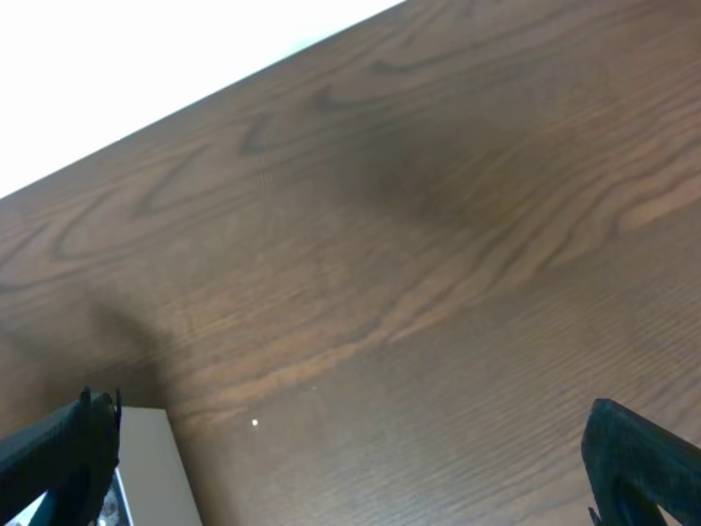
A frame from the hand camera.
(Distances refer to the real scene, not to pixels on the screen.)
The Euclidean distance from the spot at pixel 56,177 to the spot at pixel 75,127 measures seven centimetres.
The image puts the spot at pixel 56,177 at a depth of fifty-five centimetres.
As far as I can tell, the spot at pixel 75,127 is fifty-two centimetres from the camera.
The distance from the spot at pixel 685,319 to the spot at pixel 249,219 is forty centimetres.
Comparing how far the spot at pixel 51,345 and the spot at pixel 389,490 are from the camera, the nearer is the spot at pixel 389,490.
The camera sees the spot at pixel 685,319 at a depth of thirty-eight centimetres.
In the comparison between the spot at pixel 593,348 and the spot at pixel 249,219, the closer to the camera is the spot at pixel 593,348.
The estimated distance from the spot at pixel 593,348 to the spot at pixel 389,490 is twenty centimetres.
